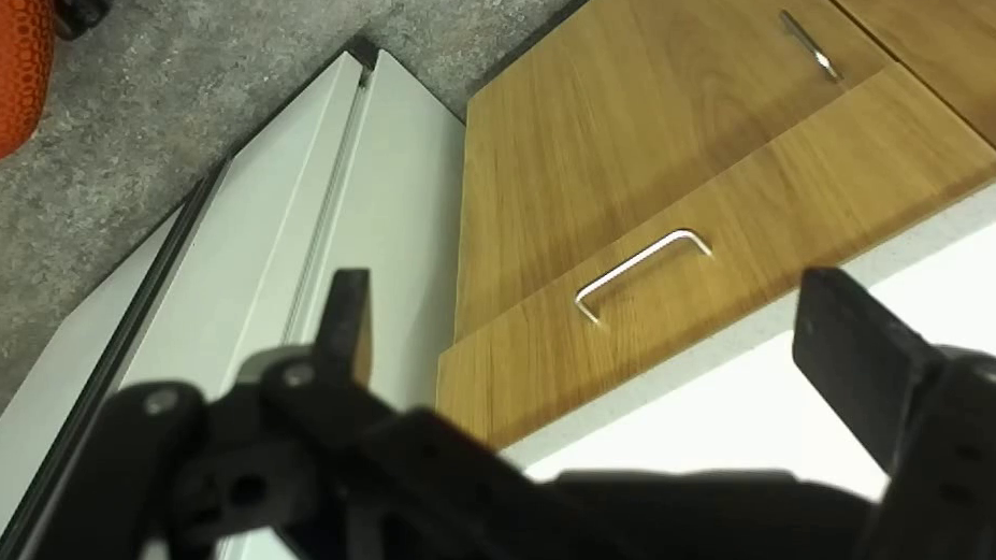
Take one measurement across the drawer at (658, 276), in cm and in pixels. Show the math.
True span ≈ 45.3 cm
Opposite edges: (439, 397), (954, 115)
Span in pixels = √((954 - 439)² + (397 - 115)²) = 587 px
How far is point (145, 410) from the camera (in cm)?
10.5
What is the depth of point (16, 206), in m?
1.561
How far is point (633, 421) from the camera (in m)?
0.529
